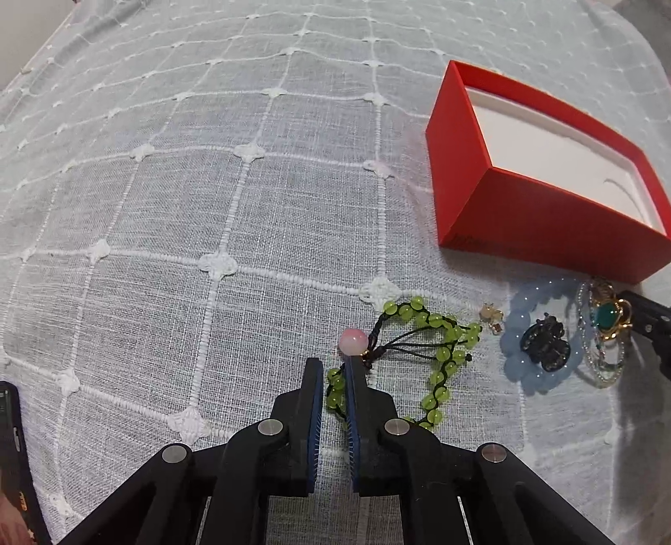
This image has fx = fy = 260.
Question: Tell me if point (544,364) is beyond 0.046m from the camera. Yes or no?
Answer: Yes

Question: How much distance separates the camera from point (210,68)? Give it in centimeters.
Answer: 19.7cm

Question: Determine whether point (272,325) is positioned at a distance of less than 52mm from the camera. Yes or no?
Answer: No

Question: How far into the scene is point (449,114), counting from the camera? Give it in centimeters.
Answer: 12.9cm

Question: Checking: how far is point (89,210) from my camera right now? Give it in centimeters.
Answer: 13.4cm

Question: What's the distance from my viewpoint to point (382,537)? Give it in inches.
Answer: 3.2in

